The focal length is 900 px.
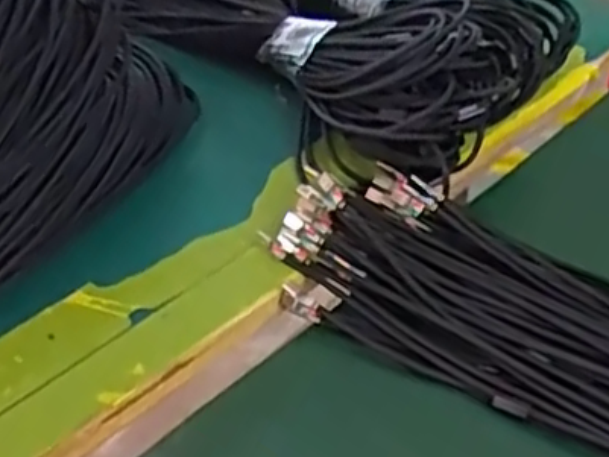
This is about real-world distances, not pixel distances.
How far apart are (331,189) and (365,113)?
0.223 feet

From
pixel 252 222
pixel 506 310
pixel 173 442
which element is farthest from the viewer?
pixel 252 222

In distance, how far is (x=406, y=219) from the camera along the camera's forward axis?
1.799 feet

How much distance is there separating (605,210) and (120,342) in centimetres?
33.9

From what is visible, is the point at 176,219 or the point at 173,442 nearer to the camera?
the point at 173,442

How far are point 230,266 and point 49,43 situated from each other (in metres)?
0.165

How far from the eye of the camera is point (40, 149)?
1.673 feet

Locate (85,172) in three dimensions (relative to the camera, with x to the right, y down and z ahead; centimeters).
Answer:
(-13.0, -3.3, 53.4)

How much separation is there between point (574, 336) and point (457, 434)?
0.292ft

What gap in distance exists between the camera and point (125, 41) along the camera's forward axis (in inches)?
22.54

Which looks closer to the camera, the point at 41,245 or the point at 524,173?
the point at 41,245

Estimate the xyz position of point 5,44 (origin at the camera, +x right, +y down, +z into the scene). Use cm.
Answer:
(-16.5, -10.1, 49.4)

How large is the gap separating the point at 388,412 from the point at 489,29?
28.6 cm

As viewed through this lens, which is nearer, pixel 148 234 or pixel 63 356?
pixel 63 356

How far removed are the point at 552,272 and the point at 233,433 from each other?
204 millimetres

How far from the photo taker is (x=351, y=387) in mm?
476

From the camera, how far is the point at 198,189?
628 millimetres

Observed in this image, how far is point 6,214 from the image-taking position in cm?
49.8

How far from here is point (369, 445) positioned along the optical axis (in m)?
0.456

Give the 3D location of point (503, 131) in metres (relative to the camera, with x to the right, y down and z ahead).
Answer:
(0.138, -0.067, 0.628)

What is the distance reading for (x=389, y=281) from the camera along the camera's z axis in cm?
51.3

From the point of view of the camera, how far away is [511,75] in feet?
1.936

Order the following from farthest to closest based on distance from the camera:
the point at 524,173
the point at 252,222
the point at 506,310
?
the point at 524,173, the point at 252,222, the point at 506,310
